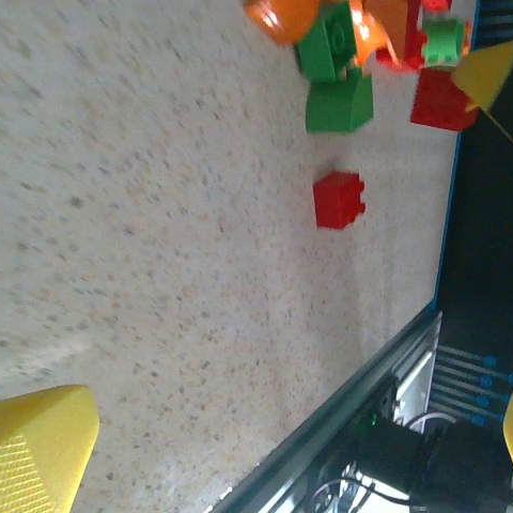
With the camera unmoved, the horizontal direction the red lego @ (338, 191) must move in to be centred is left.
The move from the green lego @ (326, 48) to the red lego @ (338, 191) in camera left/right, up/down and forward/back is 1.1 cm to the right, 6.8 cm down and 5.1 cm forward.
